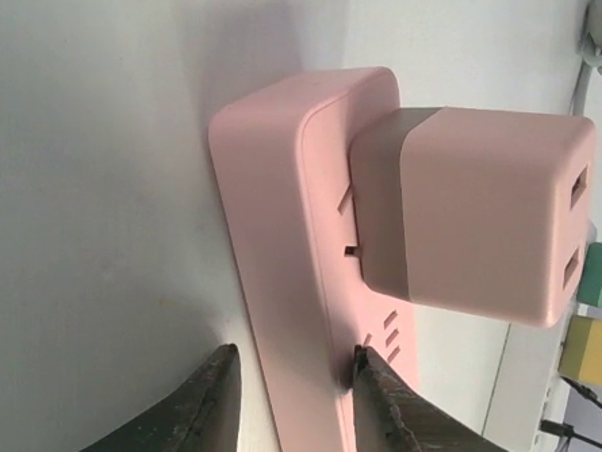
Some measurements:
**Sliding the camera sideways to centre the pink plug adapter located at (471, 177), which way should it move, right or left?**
right

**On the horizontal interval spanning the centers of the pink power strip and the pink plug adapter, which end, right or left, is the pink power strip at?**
left

